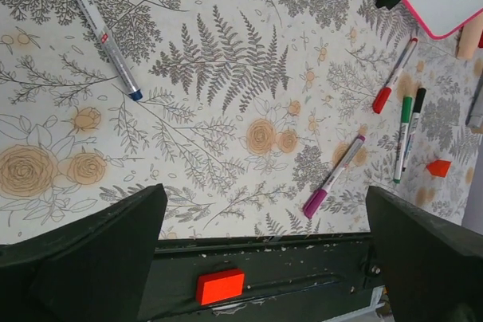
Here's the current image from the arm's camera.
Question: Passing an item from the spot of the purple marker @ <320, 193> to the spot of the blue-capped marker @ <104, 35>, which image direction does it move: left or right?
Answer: left

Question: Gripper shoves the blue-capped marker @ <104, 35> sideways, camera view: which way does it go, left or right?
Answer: left

